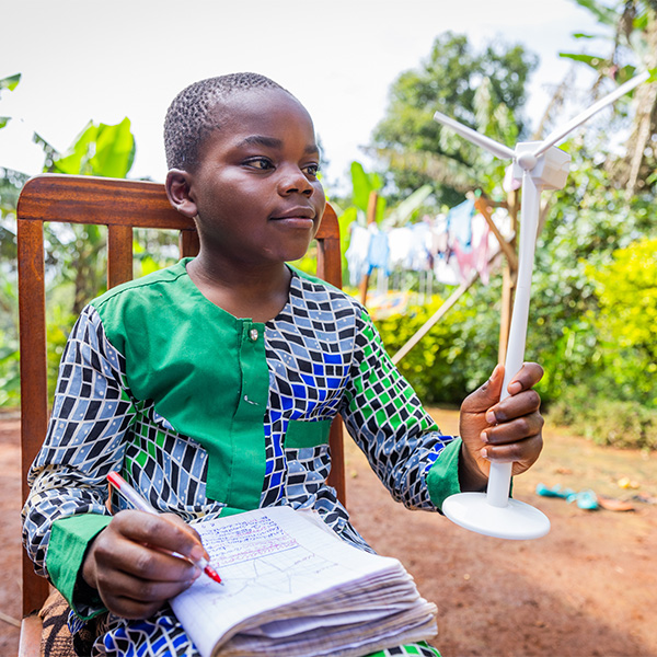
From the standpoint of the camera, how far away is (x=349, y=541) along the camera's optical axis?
119 centimetres

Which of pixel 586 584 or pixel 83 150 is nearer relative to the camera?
pixel 586 584

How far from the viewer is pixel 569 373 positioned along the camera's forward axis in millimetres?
6535

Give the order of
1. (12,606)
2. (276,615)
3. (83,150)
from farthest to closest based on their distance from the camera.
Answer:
1. (83,150)
2. (12,606)
3. (276,615)

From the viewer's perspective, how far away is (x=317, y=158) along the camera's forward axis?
4.20ft

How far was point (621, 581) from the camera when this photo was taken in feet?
9.07

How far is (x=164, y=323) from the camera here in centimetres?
117

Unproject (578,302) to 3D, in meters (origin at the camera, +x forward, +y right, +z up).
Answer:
(6.60, 2.85, 0.29)

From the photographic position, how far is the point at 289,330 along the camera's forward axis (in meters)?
1.30

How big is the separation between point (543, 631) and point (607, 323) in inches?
156

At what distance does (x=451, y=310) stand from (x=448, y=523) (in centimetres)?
436

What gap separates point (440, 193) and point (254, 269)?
21.0m

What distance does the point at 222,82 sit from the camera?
1.25 m

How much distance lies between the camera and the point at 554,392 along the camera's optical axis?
257 inches

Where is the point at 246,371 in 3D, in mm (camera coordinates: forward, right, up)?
(1162, -164, -87)

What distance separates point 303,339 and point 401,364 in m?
6.45

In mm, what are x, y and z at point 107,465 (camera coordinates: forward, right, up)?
(1133, -432, -269)

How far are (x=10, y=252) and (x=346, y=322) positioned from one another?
691 centimetres

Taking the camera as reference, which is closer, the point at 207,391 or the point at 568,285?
the point at 207,391

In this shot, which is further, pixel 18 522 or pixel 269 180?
pixel 18 522

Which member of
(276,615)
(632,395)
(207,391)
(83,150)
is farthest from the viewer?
(632,395)

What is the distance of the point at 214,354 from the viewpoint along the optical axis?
1.16 metres

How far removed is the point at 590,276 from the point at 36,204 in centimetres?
577
